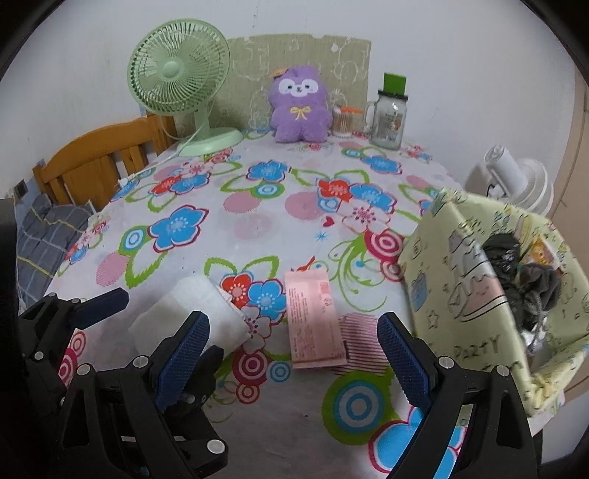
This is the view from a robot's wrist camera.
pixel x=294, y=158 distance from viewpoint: 0.41 m
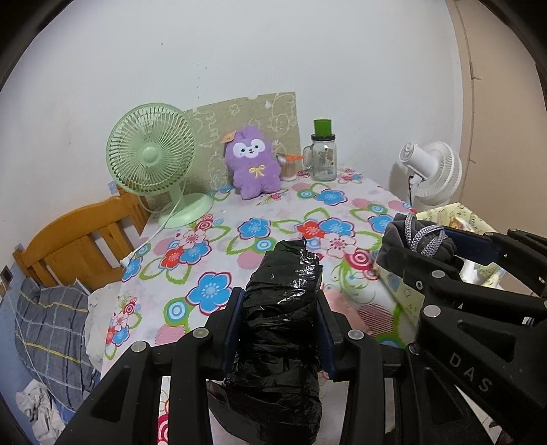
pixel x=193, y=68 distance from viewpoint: 0.43 m
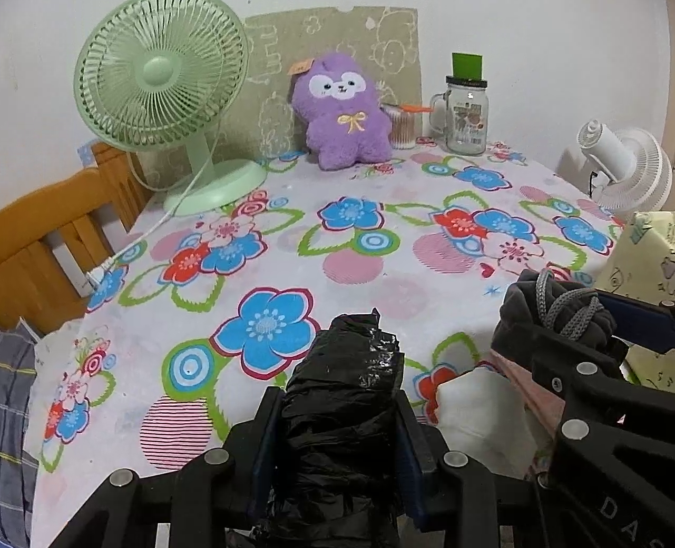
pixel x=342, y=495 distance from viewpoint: 0.07 m
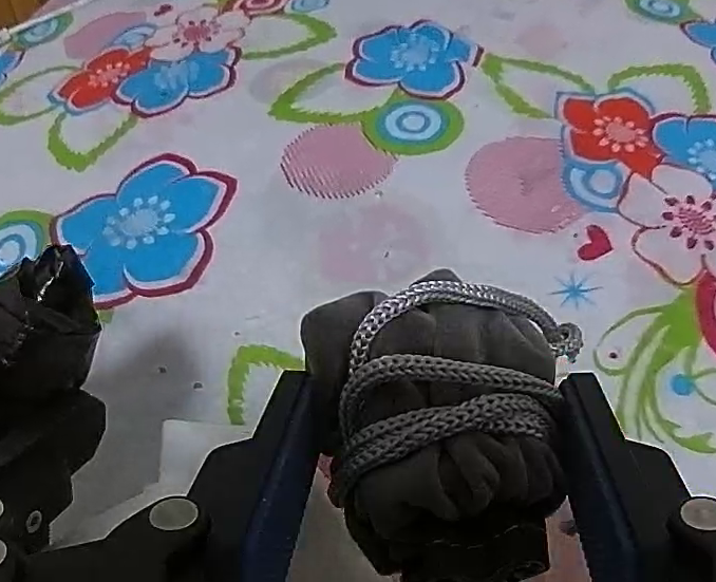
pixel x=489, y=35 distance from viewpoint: 0.36 m
